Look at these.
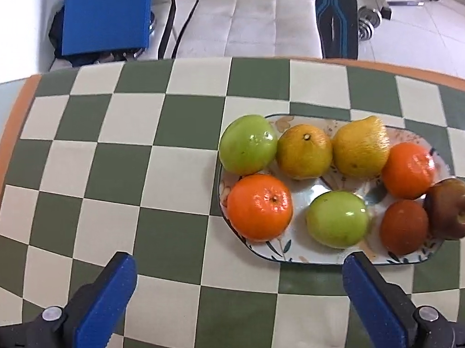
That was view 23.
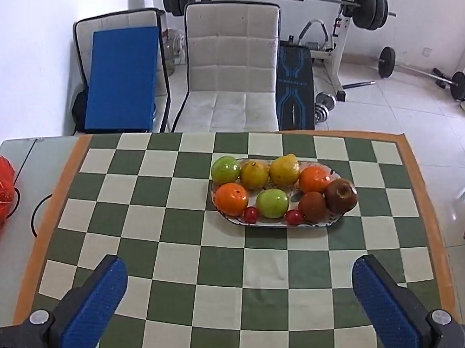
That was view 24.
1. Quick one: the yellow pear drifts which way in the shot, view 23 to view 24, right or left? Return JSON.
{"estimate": "left"}
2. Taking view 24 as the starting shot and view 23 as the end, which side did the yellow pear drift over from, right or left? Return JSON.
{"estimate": "left"}
